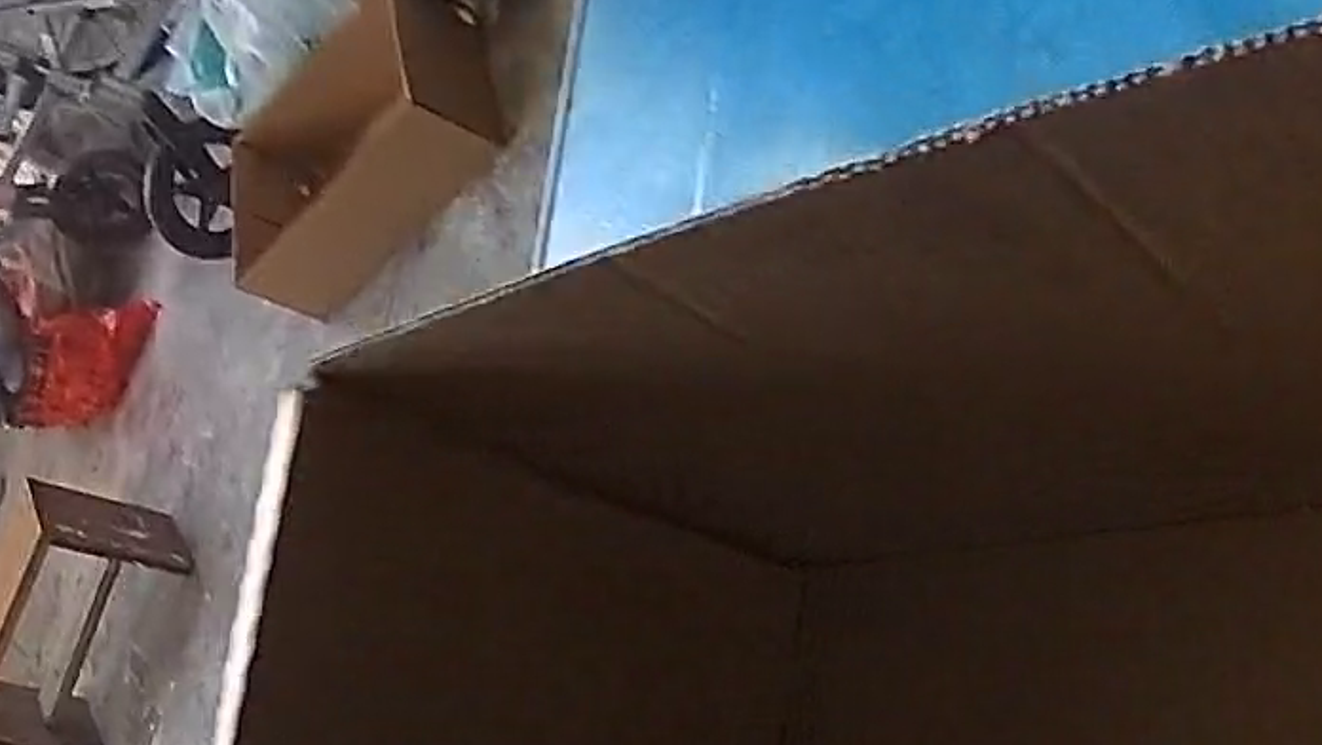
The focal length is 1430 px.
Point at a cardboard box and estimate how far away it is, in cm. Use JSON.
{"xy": [420, 151], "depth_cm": 133.1}
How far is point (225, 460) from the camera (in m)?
1.62
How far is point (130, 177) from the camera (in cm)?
179.5
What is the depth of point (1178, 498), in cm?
20.7
